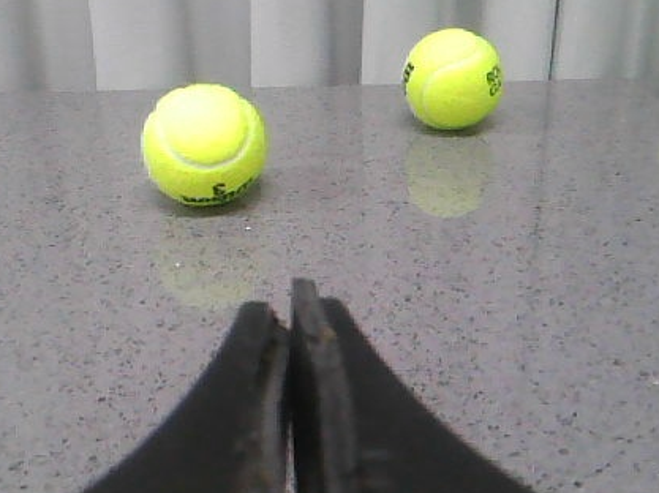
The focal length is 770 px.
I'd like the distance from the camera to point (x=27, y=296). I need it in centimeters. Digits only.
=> 36.1
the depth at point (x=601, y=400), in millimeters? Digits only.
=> 285
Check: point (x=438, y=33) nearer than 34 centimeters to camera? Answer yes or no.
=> No.
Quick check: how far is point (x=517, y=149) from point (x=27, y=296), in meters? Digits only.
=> 0.321
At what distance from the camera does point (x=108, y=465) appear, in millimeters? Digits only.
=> 261
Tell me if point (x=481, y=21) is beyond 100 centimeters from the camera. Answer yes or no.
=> No.
